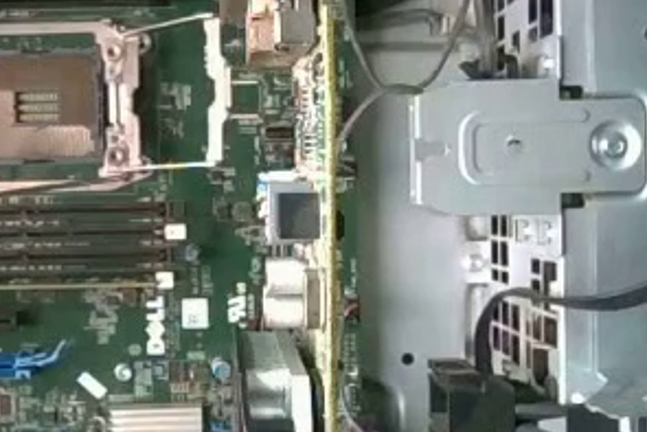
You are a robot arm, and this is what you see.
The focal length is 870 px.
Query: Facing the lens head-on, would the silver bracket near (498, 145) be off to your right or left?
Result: Left
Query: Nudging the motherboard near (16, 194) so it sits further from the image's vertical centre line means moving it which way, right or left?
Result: Left
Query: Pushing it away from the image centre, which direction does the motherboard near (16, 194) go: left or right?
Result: Left
